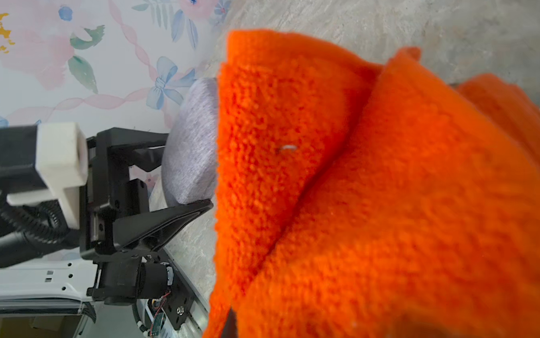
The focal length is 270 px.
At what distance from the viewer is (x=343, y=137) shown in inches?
3.23

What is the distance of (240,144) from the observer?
3.11 inches

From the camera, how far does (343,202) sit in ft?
0.24

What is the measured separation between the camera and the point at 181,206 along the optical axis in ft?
0.76

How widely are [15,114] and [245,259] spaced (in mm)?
751

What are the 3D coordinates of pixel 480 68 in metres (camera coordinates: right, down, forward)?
(0.243, -0.109, 0.313)

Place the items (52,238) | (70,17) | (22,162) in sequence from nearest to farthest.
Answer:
(22,162) → (52,238) → (70,17)

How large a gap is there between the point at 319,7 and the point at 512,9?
1.013ft

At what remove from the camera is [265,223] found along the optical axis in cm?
7.8

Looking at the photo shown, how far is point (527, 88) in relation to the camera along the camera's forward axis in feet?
0.92

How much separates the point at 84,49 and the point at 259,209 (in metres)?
0.76

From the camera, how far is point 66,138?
164mm

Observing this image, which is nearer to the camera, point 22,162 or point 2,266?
point 22,162

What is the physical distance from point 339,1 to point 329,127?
508 millimetres

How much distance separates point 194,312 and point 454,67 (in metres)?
0.54

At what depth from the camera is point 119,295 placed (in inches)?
18.79

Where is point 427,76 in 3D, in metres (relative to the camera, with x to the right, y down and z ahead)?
(0.046, -0.026, 0.079)

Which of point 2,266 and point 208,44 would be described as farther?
point 208,44

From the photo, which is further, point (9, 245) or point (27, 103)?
point (27, 103)

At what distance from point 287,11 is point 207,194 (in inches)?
19.79

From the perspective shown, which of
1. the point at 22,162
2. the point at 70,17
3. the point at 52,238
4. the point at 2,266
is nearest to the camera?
the point at 22,162

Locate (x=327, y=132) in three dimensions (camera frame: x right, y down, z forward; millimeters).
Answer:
(17, -10, 80)

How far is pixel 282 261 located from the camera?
7.1 centimetres
